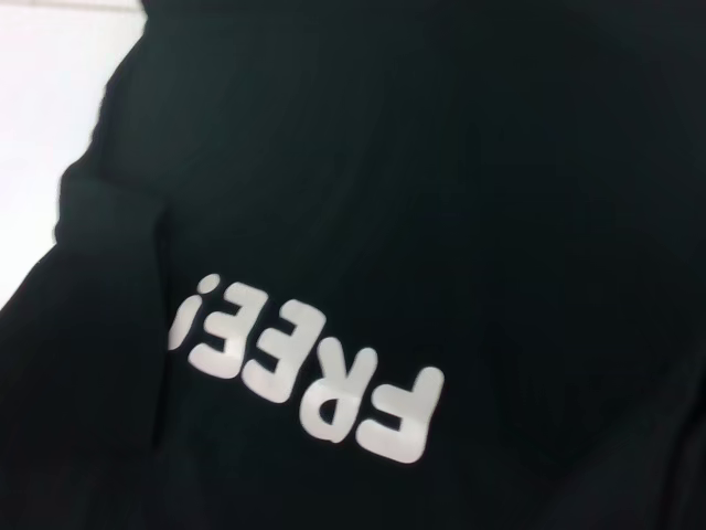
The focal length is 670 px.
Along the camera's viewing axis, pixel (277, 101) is 17 inches out.
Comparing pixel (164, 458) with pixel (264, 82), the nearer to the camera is pixel (164, 458).
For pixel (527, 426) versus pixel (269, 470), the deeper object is pixel (269, 470).
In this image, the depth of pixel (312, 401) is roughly 13 inches.
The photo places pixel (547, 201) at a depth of 13 inches.
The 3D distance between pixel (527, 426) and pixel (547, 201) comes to 4 inches.
